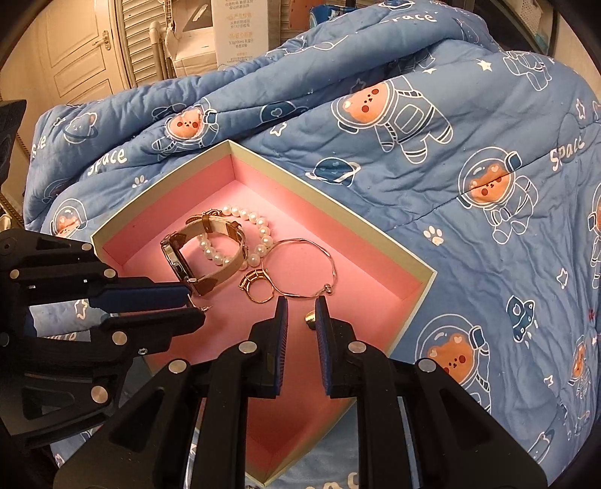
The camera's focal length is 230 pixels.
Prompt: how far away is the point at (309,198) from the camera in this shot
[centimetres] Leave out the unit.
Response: 16.4

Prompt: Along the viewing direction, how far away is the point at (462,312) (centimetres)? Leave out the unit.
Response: 15.2

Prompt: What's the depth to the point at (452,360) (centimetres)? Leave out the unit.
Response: 13.1

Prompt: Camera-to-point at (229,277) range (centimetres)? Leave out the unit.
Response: 15.4

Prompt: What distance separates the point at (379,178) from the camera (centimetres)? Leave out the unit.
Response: 21.1

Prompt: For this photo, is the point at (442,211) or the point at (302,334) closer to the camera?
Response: point at (302,334)

